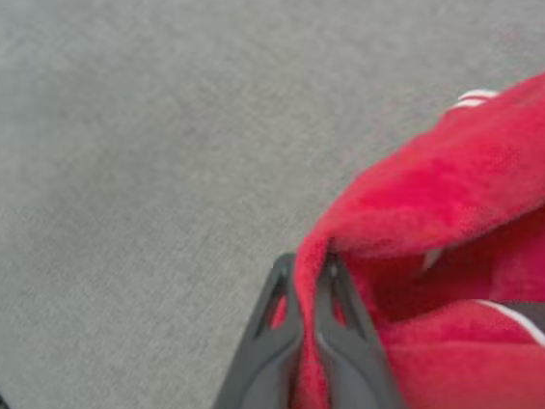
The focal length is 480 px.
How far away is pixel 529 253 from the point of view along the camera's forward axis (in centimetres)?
16.1

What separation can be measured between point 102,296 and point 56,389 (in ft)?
0.155

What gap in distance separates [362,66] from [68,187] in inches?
6.49

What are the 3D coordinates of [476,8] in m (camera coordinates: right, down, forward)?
(0.103, -0.099, 0.238)

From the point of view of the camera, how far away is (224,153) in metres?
0.235

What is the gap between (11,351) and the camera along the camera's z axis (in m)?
0.232

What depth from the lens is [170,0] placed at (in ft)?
0.944

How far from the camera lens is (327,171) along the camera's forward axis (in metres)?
0.218

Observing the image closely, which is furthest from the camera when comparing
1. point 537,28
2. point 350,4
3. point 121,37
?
point 121,37

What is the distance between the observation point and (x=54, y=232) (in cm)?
24.9

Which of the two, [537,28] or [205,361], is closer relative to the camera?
[205,361]

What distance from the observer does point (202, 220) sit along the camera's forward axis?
0.742 feet

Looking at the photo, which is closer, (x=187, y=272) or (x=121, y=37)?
(x=187, y=272)

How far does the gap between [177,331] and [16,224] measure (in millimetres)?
115

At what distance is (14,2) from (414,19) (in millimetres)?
257

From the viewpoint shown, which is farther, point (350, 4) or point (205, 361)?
point (350, 4)

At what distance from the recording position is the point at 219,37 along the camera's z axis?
0.266m

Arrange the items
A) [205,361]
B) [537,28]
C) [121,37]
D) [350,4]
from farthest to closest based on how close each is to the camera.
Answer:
[121,37], [350,4], [537,28], [205,361]

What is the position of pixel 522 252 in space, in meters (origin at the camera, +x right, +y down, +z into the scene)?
(0.089, 0.017, 0.161)

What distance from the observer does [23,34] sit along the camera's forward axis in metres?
0.308

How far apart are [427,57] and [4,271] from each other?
24.2 cm

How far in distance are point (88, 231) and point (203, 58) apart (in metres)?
0.109

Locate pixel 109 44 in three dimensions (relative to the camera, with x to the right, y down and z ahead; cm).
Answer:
(-9.4, -9.2, 28.5)
